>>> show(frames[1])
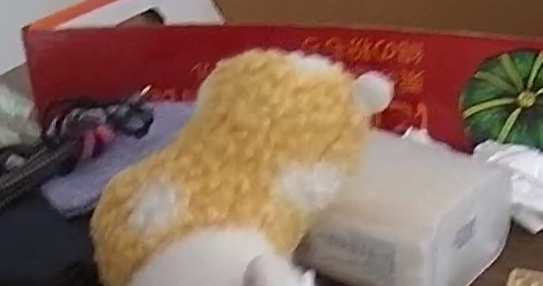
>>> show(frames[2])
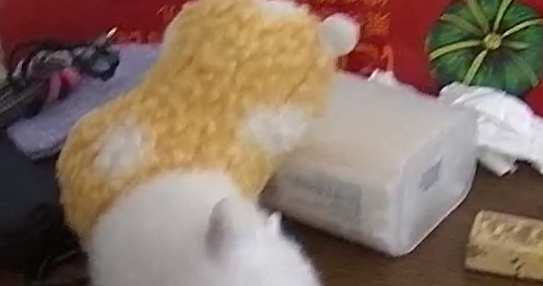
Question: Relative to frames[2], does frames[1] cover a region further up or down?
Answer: up

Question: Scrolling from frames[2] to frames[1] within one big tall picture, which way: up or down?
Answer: up

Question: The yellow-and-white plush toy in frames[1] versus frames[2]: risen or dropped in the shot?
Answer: dropped

